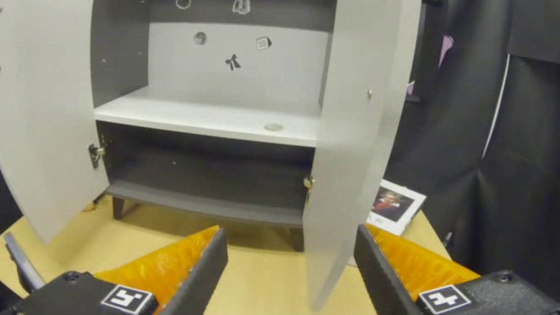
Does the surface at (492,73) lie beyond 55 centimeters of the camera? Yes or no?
yes
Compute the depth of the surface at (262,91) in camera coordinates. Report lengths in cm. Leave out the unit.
63
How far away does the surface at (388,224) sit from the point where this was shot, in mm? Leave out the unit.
620
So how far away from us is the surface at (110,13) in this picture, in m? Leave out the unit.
0.40
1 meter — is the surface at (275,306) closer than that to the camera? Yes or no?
yes
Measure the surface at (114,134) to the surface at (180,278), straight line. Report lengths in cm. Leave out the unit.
56
